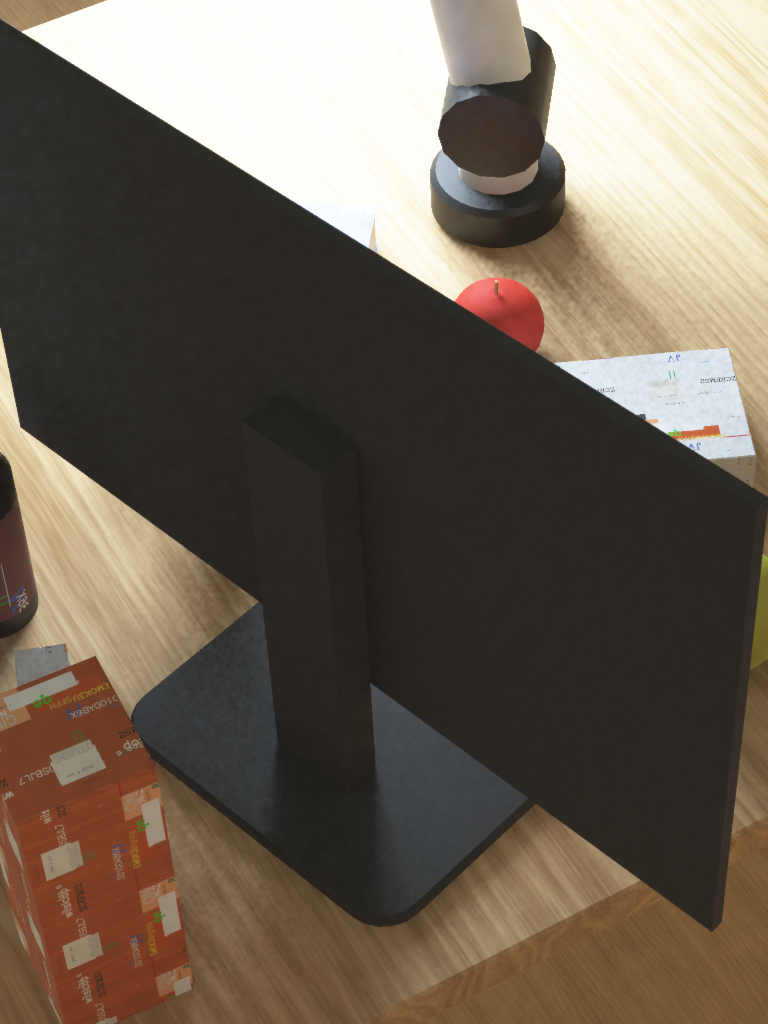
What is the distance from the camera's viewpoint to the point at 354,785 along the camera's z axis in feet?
4.957

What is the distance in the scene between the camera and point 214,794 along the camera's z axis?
1510 millimetres

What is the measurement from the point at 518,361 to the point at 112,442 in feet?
1.359

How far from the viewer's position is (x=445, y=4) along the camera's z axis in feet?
5.534

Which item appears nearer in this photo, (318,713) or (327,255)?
(327,255)

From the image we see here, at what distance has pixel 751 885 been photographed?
2303mm

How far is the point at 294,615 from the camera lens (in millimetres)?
1420

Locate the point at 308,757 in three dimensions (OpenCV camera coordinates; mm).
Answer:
(-43, 141, 1517)

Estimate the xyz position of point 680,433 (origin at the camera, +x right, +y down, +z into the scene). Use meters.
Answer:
(0.184, -0.049, 1.646)

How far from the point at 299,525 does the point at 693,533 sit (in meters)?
0.270

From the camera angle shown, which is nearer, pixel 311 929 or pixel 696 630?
pixel 696 630

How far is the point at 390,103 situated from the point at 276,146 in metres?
0.093

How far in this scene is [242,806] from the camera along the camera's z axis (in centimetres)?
150.4

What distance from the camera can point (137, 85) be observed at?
1.943 metres

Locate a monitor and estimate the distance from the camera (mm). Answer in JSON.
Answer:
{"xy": [374, 523], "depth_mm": 1353}

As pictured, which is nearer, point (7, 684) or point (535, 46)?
point (7, 684)

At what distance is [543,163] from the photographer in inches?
71.58

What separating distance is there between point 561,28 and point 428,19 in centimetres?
10.0
